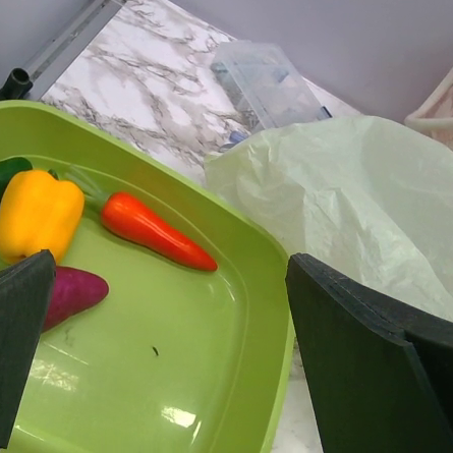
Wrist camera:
Q1. After rotating the frame by 180°, which direction from the yellow pepper at (40, 211), left or right, would you look to find the red pepper at (126, 216)?
A1. left

Q2. Seen from the camera, would moving rightward make the gripper's sideways miss of the purple sweet potato at (78, 289) worse?
A2. yes

Q3. In the camera's image, would moving the red pepper at (126, 216) straight to the left head it toward the yellow pepper at (40, 211)?
A3. yes

Q4. Would the purple sweet potato at (78, 289) be right of centre in a horizontally flipped copy of this image?
A4. yes

